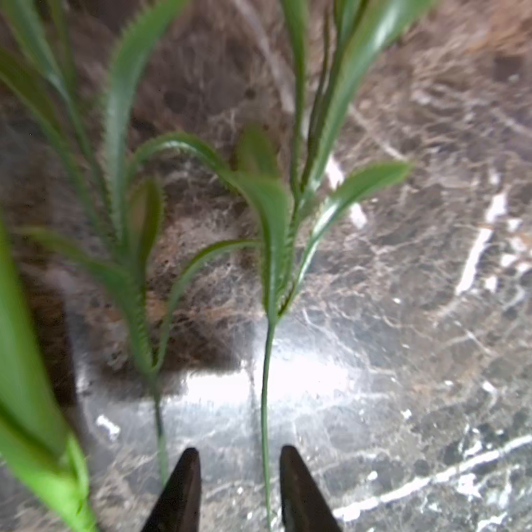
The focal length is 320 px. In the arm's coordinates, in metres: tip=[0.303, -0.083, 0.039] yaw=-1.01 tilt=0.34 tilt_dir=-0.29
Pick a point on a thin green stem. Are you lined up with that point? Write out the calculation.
Thin green stem: pixel (264, 400)
Spot straight below the gripper: (220, 410)
Error right in the picture ≈ 0.017 m
Error up in the picture ≈ 0.001 m
Picture right, in the arm's axes = (cos(yaw), sin(yaw)) = (cos(-1.01), sin(-1.01)) = (0.532, -0.847)
Picture up, in the arm's axes = (-sin(yaw), cos(yaw)) = (0.847, 0.532)
Move = error right × picture right + error up × picture up = 0.017 × (0.532, -0.847) + 0.001 × (0.847, 0.532) = (0.010, -0.014) m
Target = tip + move = (0.303, -0.083) + (0.010, -0.014) = (0.313, -0.097) m
Distance to move = √(0.010² + (-0.014)²) = 0.017 m
Lined up (within 0.02 m)? 0.017 < 0.02, so yes
